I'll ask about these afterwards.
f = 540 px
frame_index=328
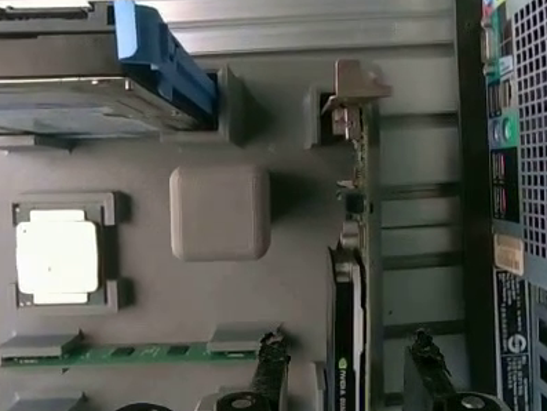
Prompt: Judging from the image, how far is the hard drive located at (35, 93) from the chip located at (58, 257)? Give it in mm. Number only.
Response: 150

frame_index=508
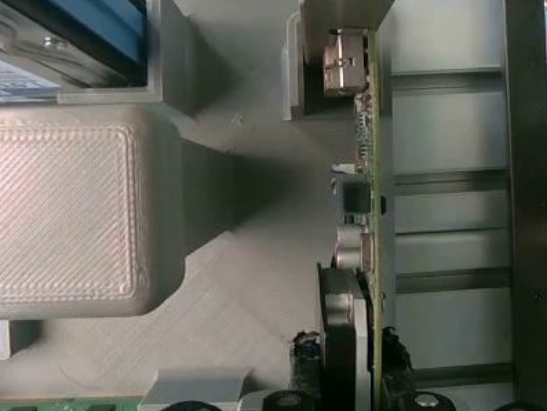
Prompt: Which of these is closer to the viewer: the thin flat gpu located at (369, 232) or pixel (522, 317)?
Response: thin flat gpu located at (369, 232)

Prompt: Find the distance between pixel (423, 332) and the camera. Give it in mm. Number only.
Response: 216

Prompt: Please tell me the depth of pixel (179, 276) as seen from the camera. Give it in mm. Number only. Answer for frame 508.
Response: 83

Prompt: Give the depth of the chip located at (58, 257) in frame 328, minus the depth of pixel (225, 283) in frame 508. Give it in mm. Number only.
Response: 80

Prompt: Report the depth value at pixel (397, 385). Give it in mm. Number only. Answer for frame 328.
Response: 310

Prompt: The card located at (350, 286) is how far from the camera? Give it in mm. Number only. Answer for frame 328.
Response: 227

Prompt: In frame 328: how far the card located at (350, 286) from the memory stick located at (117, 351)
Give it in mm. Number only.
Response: 143

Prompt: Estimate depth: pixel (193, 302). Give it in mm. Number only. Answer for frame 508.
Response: 217

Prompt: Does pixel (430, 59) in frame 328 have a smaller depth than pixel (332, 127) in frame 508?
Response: No

